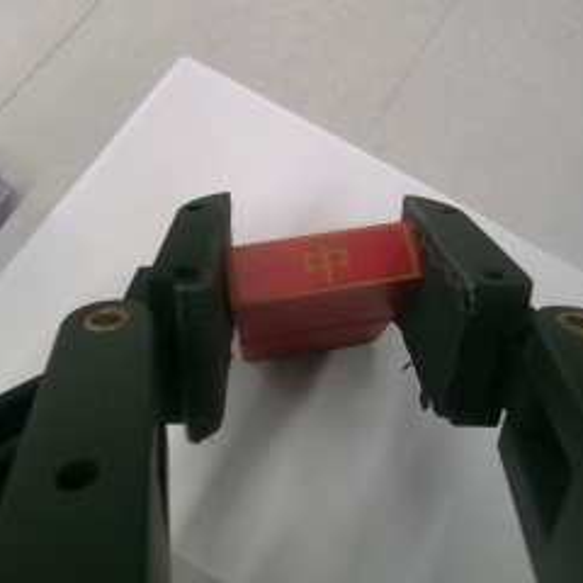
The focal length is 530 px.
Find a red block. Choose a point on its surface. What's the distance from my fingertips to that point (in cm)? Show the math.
Where the fingertips would meet: pixel (302, 268), depth ≈ 10.8 cm
Red block: pixel (319, 285), depth ≈ 9.3 cm
Ahead = object depth - fingertip depth = 9.3 - 10.8 = -1.5 cm
Right of the fingertips ≈ 0.2 cm
Down from the fingertips ≈ 0.4 cm
Straight-line distance = √(ahead² + right² + down²) = √((-1.5)² + 0.2² + 0.4²) = 1.6 cm
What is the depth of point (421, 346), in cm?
9.7
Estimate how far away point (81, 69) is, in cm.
15.1
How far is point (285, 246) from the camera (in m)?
0.095
